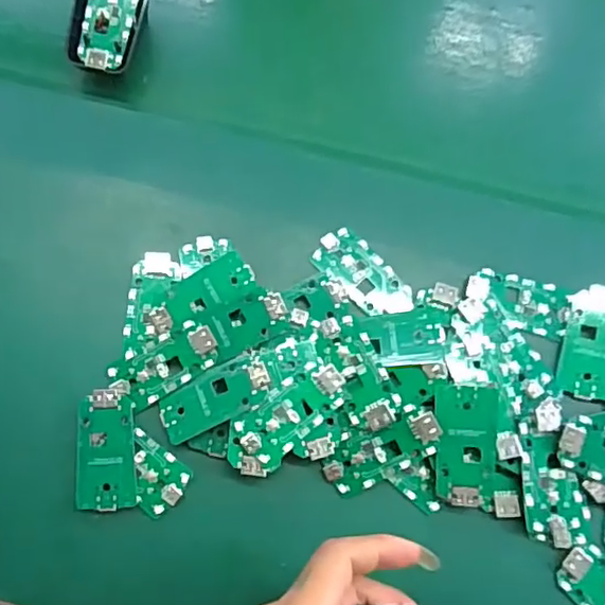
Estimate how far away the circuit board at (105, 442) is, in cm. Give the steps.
Opposite edges: (107, 388), (107, 512)
Actual size: about 6.8 cm
Size in the image = 512 - 388 = 124 px
Focal length: about 610 px
Distance = focal length * actual size / size in the image = 610 * 6.8 / 124 = 33.5 cm
